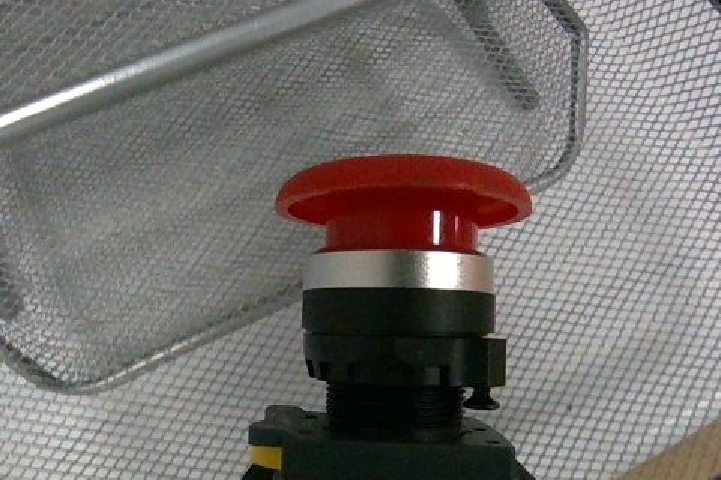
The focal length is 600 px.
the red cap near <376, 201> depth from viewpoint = 80 millimeters
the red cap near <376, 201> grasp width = 12 millimeters
